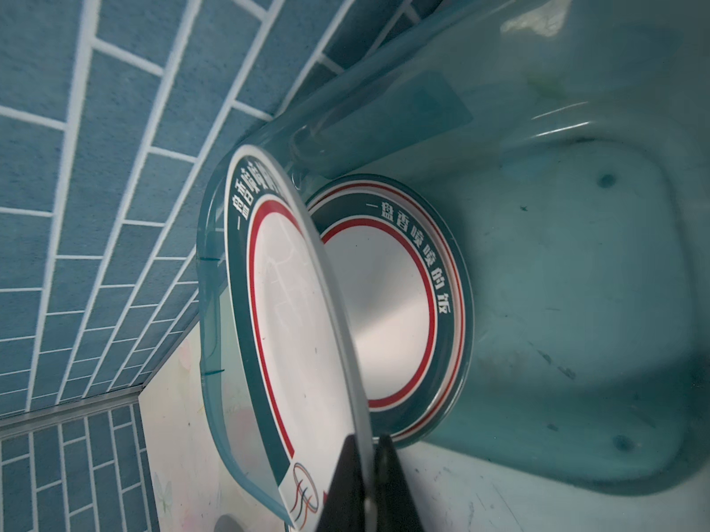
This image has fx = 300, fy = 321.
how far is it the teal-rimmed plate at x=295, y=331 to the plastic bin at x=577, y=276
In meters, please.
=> 0.162 m
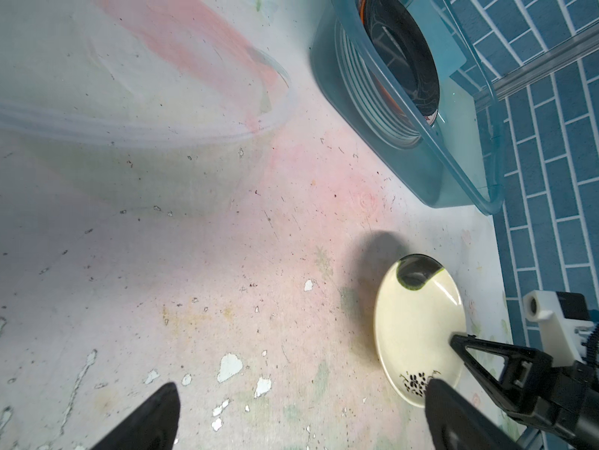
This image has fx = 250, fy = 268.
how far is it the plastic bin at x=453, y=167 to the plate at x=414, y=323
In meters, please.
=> 0.180 m
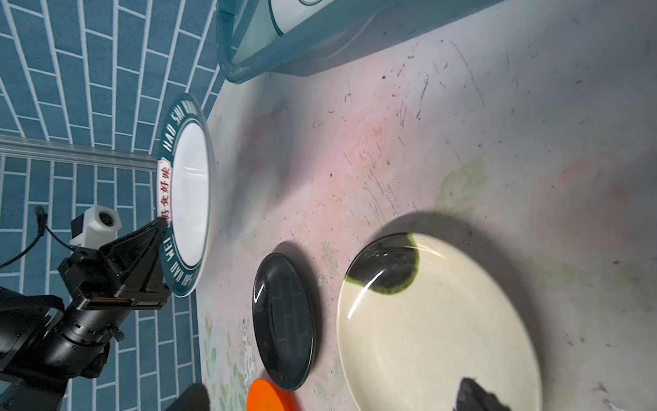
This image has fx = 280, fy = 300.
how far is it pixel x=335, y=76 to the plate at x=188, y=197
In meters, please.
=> 0.189 m
